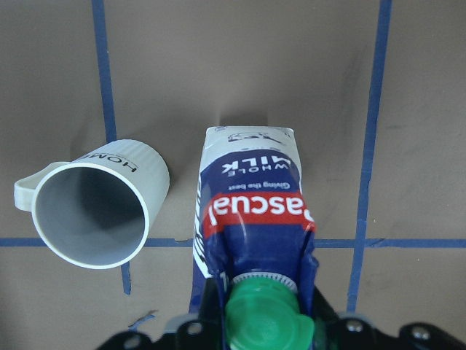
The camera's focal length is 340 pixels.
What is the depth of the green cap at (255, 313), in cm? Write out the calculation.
True size ≈ 2.9 cm
Endpoints: (226, 313), (301, 313)
Size in pixels = 301 − 226 = 75 px
Depth = focal length × true size ÷ size in pixels = 340 × 2.9 ÷ 75 = 13.1 cm
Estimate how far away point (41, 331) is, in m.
0.389
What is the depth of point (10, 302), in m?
0.378
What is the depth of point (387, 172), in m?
0.322
